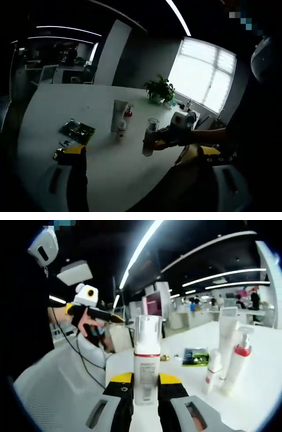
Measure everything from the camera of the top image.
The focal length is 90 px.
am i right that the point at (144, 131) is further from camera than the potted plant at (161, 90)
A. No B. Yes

A.

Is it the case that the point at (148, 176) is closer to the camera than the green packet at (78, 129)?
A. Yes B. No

A.

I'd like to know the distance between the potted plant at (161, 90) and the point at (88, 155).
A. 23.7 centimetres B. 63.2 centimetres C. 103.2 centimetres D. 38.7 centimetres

C.

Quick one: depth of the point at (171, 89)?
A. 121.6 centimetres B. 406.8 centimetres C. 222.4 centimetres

A.

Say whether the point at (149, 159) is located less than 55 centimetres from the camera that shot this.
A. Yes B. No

A.

